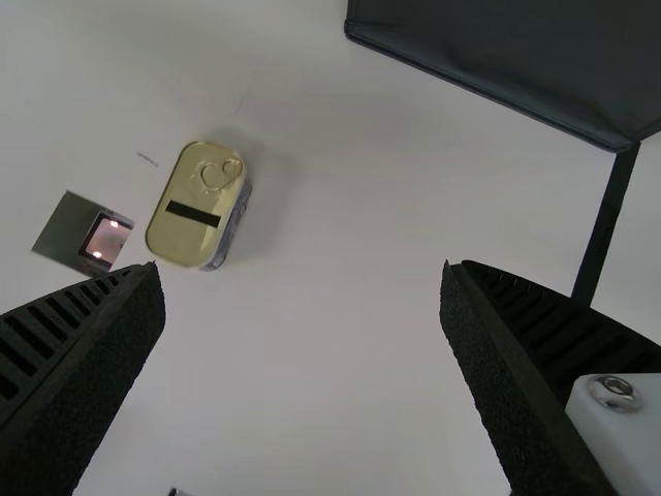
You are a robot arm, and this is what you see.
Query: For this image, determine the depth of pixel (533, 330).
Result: I'd estimate 8.2 cm.
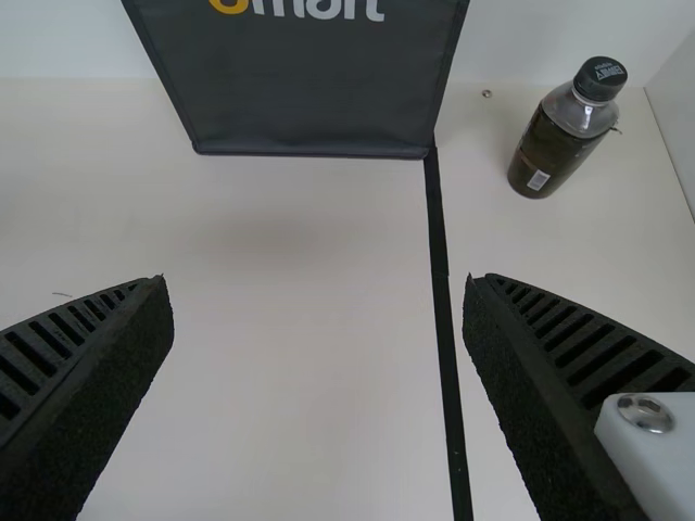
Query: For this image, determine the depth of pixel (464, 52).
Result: I'd estimate 55.5 cm.
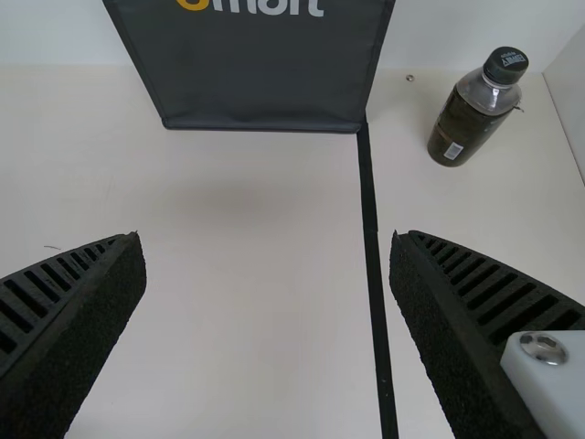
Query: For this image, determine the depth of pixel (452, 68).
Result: I'd estimate 59.4 cm.
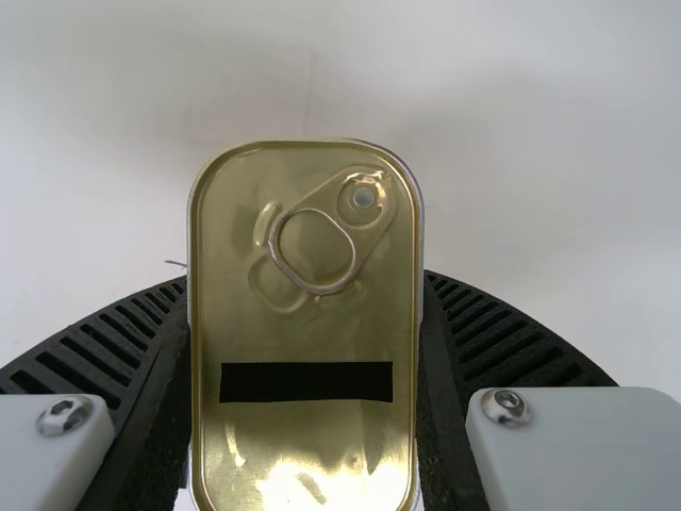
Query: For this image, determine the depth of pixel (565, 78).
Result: I'd estimate 21.8 cm.
